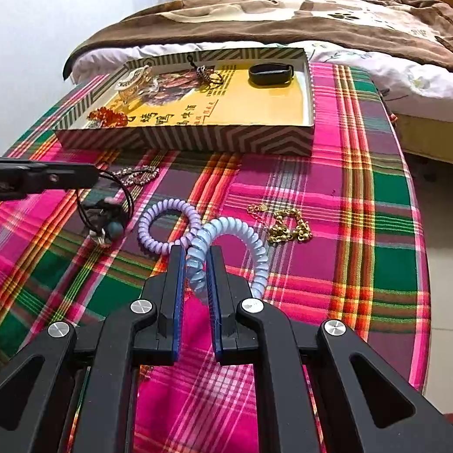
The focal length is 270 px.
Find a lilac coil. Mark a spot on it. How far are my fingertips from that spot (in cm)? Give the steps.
Where the fingertips would meet: at (195, 260), depth ~ 12.9 cm
Lilac coil: at (152, 245), depth ~ 19.9 cm
Ahead = object depth - fingertip depth = 19.9 - 12.9 = 7.0 cm
Right of the fingertips ~ -3.2 cm
Down from the fingertips ~ 0.8 cm
Straight-line distance = sqrt(ahead**2 + right**2 + down**2) = sqrt(7.0**2 + (-3.2)**2 + 0.8**2) = 7.7 cm
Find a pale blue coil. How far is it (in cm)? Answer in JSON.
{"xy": [225, 225], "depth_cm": 13.8}
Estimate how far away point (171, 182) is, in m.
0.253
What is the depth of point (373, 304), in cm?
13.3
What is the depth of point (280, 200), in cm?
21.1
